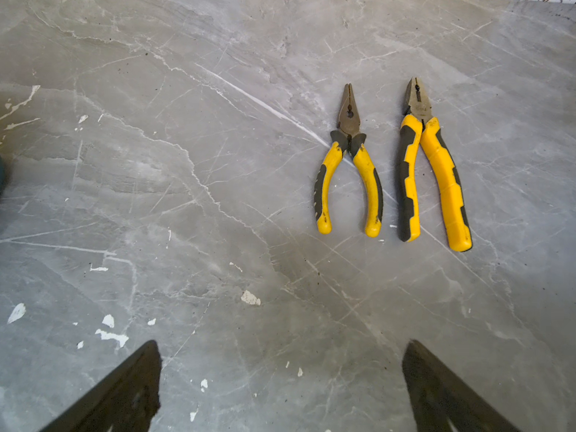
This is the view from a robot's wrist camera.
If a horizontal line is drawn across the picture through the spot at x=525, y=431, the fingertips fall above it.
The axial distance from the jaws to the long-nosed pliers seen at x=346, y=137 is 18 centimeters.
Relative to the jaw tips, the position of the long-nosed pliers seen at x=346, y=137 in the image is higher.
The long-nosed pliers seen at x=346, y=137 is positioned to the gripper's right.
